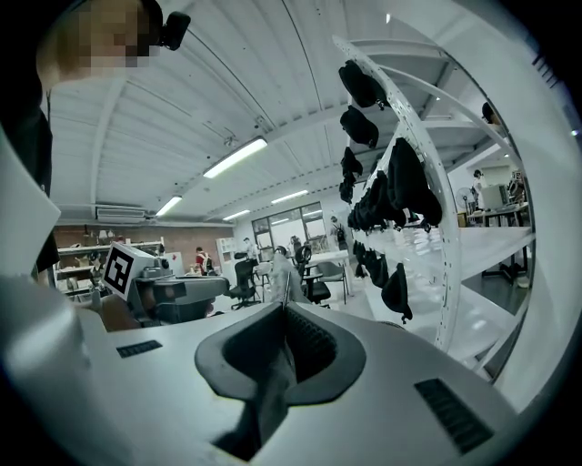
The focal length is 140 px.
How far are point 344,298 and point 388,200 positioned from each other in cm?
217.1

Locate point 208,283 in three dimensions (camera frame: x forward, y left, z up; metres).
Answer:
(0.172, 0.112, -0.069)

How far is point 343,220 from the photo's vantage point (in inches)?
148.62

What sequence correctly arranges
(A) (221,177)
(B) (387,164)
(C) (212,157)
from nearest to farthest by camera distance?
(B) (387,164), (C) (212,157), (A) (221,177)

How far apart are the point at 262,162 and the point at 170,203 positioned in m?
2.132

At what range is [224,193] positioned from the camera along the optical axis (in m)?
3.335

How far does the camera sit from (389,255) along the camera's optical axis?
2.164ft

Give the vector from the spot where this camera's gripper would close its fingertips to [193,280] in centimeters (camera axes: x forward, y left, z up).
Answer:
(5.5, 12.4, -1.1)

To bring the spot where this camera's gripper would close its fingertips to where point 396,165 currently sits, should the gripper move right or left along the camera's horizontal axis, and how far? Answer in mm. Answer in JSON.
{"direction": "right", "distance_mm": 290}

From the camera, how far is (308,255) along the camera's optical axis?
1294 millimetres

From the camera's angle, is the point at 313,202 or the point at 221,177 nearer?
the point at 221,177

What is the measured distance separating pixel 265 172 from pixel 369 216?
2773mm

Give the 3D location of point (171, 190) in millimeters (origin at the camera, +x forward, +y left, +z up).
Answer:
(2426, 2582, 965)

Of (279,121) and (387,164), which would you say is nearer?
(387,164)

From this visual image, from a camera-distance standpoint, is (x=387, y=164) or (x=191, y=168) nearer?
(x=387, y=164)

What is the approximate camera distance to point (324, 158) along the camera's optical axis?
2948 millimetres

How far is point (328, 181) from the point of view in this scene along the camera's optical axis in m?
3.842

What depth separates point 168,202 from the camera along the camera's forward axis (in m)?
2.299

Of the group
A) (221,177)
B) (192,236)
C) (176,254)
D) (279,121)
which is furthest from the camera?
(192,236)

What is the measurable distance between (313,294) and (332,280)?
65.0cm

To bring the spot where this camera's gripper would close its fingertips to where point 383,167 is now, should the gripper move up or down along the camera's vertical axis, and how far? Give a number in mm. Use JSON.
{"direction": "up", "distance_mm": 347}

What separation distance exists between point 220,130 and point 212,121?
0.194 metres

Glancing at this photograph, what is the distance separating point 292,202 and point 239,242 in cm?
203.4

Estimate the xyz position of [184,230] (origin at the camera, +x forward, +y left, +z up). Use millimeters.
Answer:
(3523, 3096, 109)

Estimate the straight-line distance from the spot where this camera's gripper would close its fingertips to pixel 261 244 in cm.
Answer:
405.8

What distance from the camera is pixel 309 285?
1.544m

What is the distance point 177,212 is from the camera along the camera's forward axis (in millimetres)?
3441
